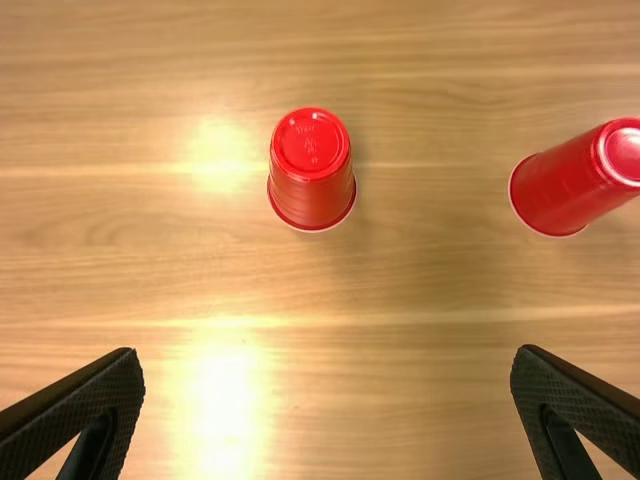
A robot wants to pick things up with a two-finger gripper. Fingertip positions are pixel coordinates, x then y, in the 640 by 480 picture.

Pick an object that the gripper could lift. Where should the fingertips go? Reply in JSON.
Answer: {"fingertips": [[261, 169], [359, 170]]}

